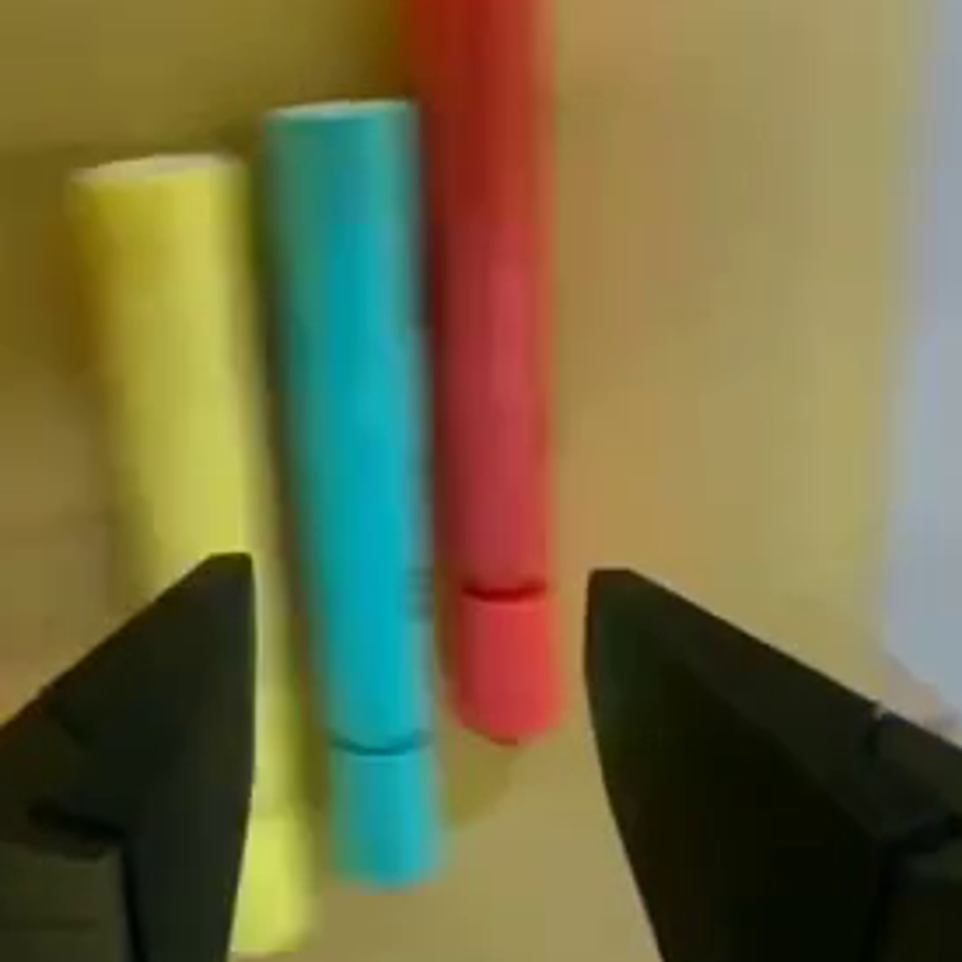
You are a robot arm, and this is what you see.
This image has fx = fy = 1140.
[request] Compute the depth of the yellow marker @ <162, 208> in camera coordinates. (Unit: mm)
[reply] The yellow marker @ <162, 208> sits about 131 mm away.
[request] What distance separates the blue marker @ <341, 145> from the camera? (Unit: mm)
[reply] The depth is 136 mm.
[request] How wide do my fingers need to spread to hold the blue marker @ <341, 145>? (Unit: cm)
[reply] My estimate is 1.8 cm.
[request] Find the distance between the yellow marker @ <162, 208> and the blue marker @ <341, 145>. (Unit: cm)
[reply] That's roughly 2.3 cm.
